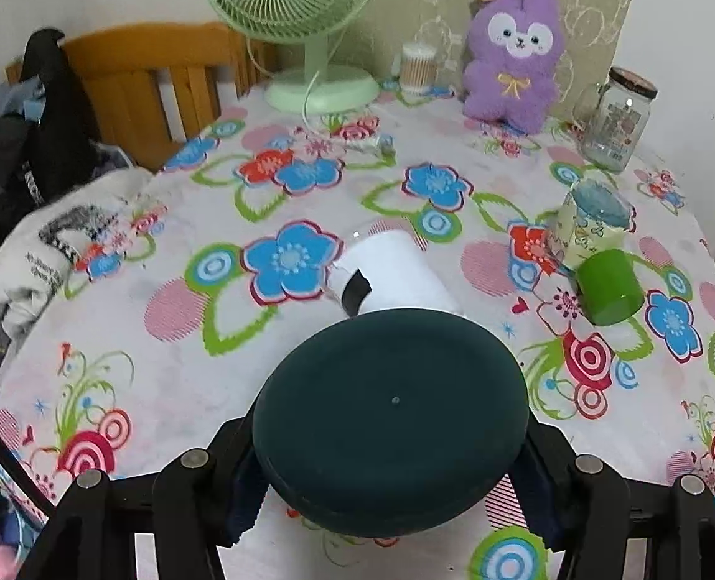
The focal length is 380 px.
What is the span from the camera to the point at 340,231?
0.343 metres

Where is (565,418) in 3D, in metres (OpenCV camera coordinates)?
(0.147, 0.093, 0.232)

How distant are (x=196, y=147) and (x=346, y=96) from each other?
8.69 inches

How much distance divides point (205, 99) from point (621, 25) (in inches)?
30.32

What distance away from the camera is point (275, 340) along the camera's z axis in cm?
27.3

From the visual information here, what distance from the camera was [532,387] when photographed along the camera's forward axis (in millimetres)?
249

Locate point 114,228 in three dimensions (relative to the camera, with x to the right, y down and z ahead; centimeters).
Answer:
(-26.2, -6.4, 34.6)

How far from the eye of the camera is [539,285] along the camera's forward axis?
12.11 inches

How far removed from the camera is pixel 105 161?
79.8cm

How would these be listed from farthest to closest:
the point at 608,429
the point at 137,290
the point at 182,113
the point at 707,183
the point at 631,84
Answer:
the point at 182,113, the point at 707,183, the point at 631,84, the point at 137,290, the point at 608,429

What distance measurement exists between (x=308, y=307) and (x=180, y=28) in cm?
64.0

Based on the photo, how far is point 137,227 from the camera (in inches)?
13.68

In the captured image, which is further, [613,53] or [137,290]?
[613,53]

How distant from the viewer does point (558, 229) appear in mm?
313

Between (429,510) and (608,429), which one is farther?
(608,429)

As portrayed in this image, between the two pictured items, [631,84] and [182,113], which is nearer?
[631,84]

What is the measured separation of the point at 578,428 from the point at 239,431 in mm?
240

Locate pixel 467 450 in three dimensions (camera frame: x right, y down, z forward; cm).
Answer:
(2.1, 3.2, 6.9)

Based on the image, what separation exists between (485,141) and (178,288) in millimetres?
405

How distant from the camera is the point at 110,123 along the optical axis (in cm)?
76.2

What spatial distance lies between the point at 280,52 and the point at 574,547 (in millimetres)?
741

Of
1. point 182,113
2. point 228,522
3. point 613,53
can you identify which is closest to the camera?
point 228,522

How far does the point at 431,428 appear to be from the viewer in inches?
2.84
